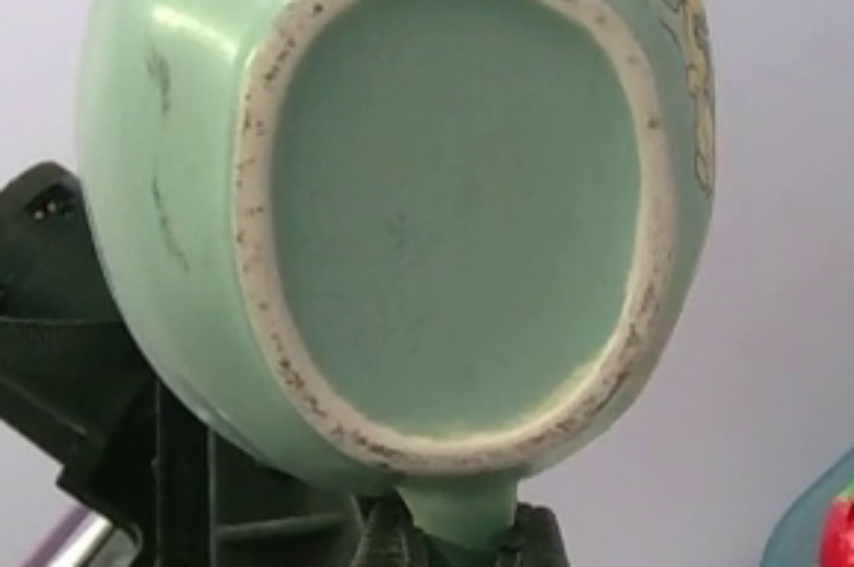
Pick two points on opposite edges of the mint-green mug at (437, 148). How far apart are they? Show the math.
Real span ≈ 6.6 cm
Edge pixels: (96, 2), (696, 260)
Apparent span = sqrt((696 - 96)^2 + (260 - 2)^2) = 653 px
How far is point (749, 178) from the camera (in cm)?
86.1
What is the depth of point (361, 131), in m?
0.100
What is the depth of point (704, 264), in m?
0.872
